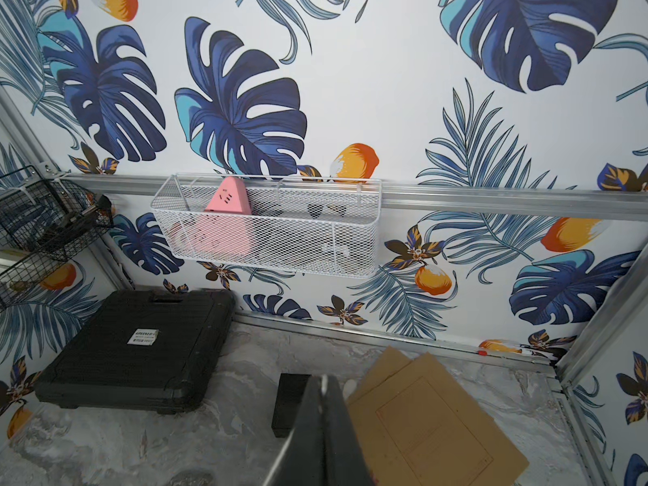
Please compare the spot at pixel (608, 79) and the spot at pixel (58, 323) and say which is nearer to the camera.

The spot at pixel (608, 79).

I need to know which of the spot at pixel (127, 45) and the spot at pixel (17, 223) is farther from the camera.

The spot at pixel (17, 223).

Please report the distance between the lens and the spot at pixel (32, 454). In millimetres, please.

564 millimetres.

